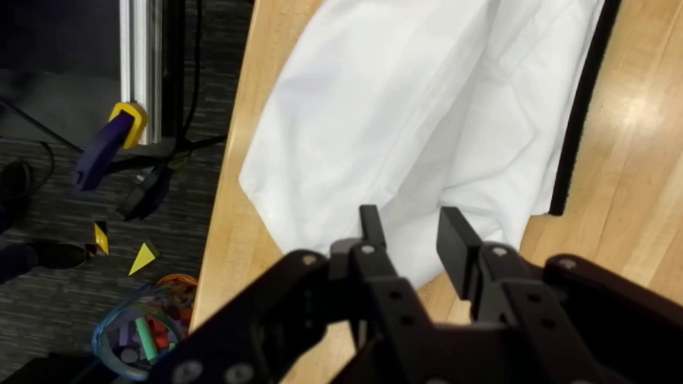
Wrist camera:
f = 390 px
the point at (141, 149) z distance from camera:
405 millimeters
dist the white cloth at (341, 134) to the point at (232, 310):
286 millimeters
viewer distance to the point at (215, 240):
415 millimeters
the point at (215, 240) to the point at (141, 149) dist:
121 millimeters
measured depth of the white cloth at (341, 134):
368 millimeters
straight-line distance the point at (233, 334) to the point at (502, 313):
66 millimeters
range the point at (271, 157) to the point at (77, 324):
1783 millimeters
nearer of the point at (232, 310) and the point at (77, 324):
The point at (232, 310)
